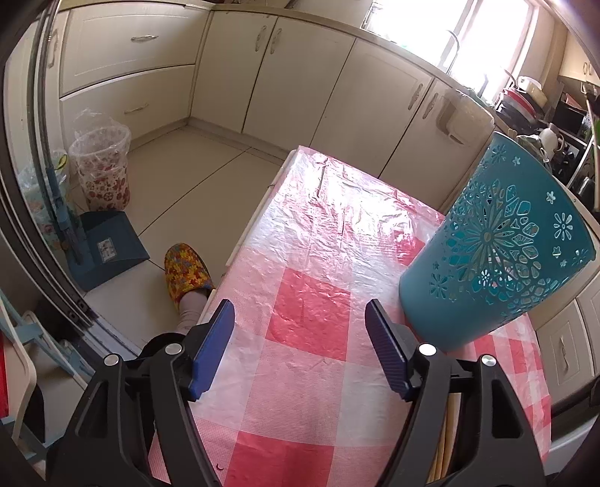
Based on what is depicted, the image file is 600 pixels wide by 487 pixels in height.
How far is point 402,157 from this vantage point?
95.4cm

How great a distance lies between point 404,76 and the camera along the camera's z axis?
71.1 centimetres

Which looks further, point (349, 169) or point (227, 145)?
point (227, 145)

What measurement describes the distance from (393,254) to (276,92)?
3.366 ft

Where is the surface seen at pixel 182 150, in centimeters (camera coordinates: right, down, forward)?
(-57.6, -46.4, 98.0)

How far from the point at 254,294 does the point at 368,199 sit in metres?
0.200

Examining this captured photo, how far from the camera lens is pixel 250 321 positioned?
5.09 inches

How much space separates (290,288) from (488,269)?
5.29 inches

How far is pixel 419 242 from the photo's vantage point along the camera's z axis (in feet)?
0.856

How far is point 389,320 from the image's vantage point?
0.308ft

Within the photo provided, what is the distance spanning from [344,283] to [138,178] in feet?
3.149

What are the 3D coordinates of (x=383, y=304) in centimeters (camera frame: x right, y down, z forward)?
(6.9, 5.0, 17.6)

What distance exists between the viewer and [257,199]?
2.999 ft

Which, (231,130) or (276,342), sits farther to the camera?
(231,130)

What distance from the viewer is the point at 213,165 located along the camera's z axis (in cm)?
96.8

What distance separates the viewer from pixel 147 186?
29.68 inches

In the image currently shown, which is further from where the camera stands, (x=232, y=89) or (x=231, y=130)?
(x=231, y=130)
